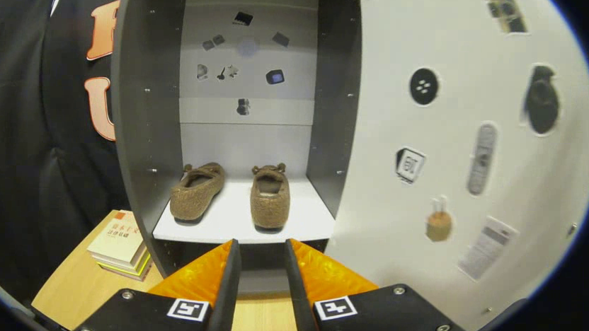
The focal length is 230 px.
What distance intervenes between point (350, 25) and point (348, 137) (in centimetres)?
23.2

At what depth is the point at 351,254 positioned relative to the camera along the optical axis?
1.113ft

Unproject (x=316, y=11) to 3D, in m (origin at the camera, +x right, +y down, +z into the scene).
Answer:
(0.076, -0.463, 0.487)

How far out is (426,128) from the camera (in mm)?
195

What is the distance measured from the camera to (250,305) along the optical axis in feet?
1.65

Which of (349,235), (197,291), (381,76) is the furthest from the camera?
(349,235)

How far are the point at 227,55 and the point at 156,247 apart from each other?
52.2 centimetres

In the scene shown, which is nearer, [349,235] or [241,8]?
[349,235]

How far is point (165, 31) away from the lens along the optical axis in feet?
1.07

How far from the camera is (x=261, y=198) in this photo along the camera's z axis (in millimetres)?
377

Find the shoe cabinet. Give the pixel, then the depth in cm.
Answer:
[141, 95], 28.8 cm

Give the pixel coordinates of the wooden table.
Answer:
(73, 293)

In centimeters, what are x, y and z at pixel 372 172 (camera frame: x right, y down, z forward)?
(10.3, 1.1, 29.4)

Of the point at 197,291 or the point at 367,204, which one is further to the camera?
the point at 367,204

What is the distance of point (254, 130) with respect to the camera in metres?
0.59

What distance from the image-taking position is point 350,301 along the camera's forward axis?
0.08m

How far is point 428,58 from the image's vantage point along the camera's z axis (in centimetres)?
17.3

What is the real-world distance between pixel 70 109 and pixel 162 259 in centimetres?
76.9

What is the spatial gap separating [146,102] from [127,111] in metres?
0.07
